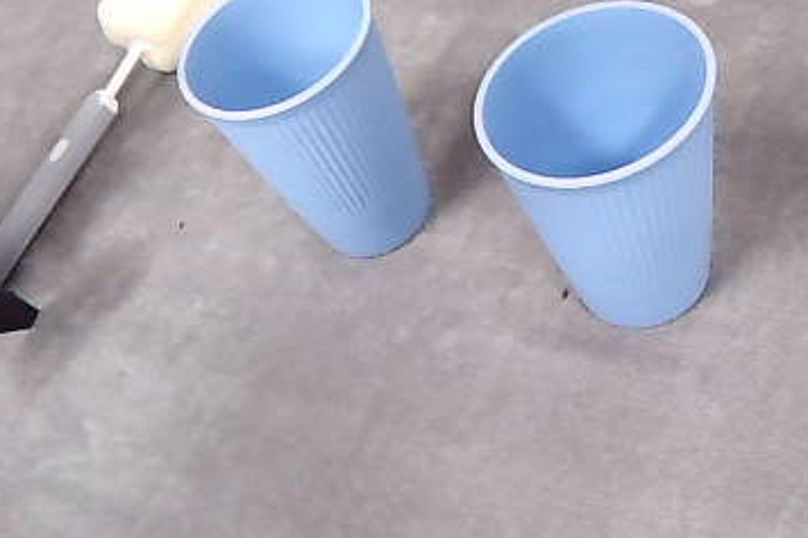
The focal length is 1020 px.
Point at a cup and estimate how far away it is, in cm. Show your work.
Position in the image: (284, 69)
Edge pixels: (262, 171), (385, 50)
Span in the image = √((385 − 262)² + (171 − 50)²) = 173 px
True span ≈ 7.0 cm
Distance = focal length × true span / span in the image = 1020 × 7.0 / 173 = 41.3 cm
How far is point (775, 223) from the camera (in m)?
0.427
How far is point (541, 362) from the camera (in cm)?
42.7
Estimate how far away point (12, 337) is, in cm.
52.1
